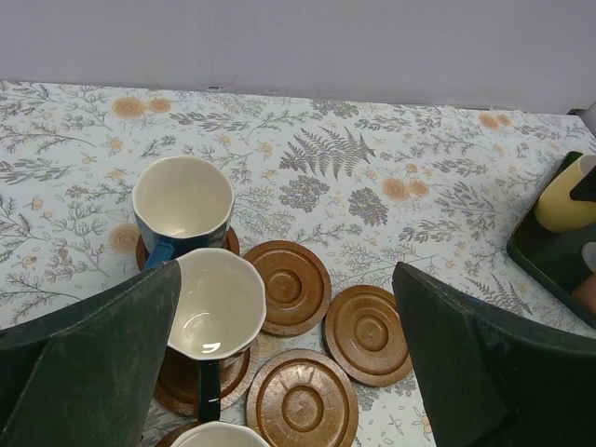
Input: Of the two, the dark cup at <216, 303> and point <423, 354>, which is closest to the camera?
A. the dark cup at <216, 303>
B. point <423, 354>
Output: B
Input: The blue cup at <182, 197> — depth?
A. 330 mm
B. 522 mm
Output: A
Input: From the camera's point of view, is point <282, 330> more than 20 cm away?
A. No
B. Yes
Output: B
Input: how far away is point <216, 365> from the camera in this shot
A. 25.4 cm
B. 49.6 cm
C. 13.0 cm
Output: A
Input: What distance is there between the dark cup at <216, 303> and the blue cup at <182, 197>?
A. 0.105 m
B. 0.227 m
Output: A
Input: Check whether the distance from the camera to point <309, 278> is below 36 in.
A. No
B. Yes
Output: B
